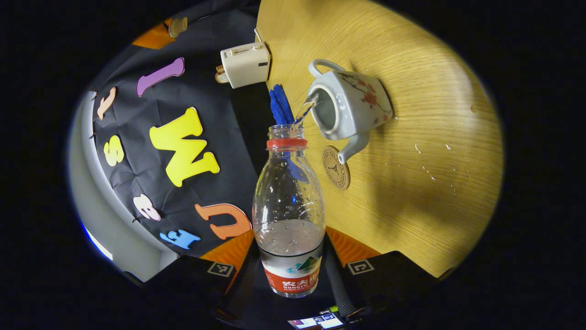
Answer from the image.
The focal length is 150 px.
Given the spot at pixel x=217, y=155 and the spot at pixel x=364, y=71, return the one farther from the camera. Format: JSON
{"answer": "spot at pixel x=217, y=155"}
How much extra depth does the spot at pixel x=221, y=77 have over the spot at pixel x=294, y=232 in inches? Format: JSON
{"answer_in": 11.5}
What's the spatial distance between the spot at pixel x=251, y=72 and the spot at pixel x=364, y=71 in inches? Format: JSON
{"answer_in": 16.0}
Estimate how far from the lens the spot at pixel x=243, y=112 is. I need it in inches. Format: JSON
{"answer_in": 21.8}
